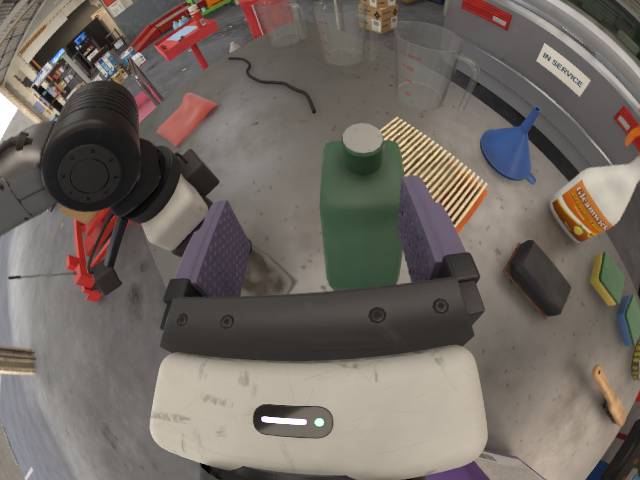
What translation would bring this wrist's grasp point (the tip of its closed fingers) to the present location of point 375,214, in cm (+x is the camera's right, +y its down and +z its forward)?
(3.6, -0.2, 1.7)

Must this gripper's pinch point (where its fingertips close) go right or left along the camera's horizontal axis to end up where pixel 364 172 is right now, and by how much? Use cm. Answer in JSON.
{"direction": "right", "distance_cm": 2.9}

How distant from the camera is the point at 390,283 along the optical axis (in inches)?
7.03

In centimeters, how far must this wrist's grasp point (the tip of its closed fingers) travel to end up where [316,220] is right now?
22.4

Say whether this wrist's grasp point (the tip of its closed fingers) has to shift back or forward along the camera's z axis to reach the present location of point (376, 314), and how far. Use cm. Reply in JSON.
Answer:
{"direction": "back", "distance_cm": 7.0}

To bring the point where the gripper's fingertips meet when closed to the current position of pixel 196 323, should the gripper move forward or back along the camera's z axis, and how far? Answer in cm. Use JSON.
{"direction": "back", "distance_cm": 6.4}

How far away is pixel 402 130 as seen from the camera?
0.342 meters

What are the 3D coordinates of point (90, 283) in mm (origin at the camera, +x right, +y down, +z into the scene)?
(-1748, 331, 1256)

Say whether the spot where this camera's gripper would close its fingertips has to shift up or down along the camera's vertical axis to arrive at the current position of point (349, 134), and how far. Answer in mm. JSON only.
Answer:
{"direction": "up", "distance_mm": 48}

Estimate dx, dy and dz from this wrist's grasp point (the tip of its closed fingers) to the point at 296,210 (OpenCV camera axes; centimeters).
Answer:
(-3.3, -3.0, 23.4)

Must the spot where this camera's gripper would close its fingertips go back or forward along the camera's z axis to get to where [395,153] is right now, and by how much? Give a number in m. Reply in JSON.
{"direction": "forward", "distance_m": 0.024}

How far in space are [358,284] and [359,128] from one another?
0.367 feet

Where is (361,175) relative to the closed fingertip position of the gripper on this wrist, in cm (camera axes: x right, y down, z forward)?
(2.8, -2.7, 1.9)

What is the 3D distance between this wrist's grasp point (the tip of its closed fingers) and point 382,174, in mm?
54

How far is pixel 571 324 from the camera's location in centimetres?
23.4

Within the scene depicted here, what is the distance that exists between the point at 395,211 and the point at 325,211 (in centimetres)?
4.4

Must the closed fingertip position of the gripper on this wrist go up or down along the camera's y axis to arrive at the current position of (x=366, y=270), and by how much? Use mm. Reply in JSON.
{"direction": "down", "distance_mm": 36}

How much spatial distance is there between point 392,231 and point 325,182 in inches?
2.12

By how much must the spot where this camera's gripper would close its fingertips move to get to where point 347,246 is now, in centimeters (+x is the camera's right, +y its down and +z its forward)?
(2.0, 1.8, 3.3)

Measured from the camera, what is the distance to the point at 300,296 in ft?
0.225
